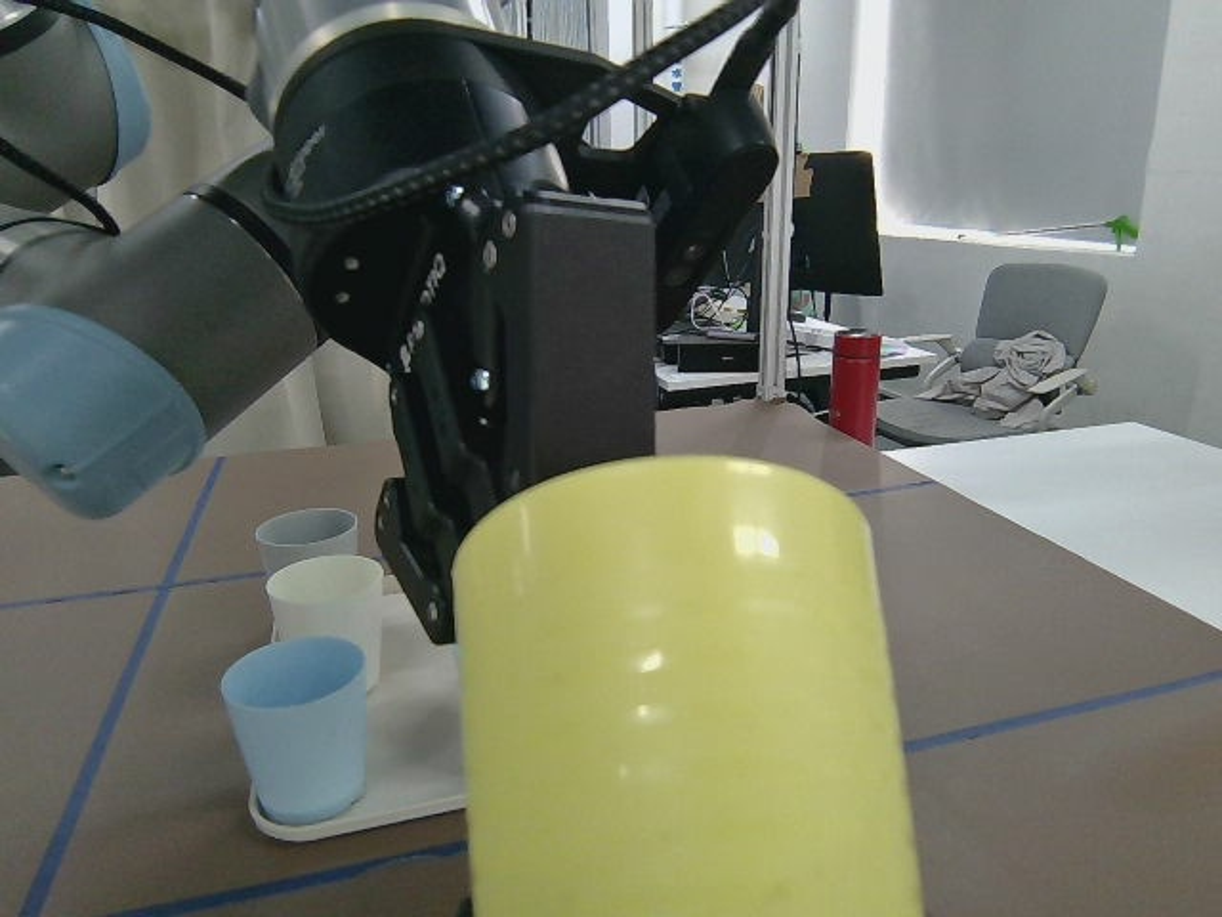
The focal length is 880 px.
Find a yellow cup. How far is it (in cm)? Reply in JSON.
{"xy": [680, 726], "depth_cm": 10.8}
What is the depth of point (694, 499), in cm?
11.9
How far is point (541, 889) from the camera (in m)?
0.110
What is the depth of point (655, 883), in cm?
10.3
